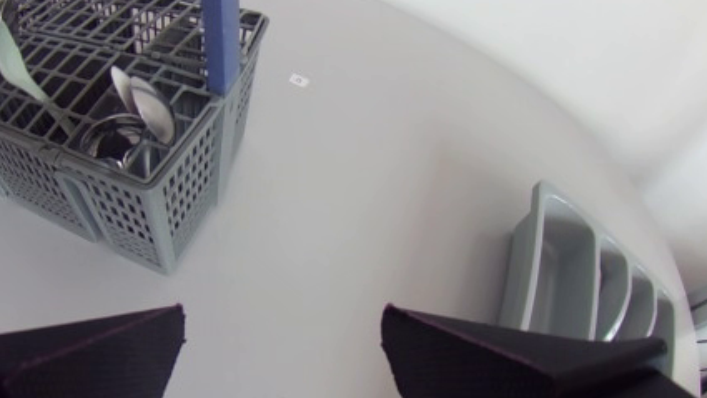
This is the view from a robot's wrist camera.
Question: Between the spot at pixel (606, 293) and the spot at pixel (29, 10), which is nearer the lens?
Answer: the spot at pixel (29, 10)

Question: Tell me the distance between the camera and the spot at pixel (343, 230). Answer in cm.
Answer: 29.7 cm

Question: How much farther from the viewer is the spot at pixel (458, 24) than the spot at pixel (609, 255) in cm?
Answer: 20.8 cm

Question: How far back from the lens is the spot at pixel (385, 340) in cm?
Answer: 10.5 cm

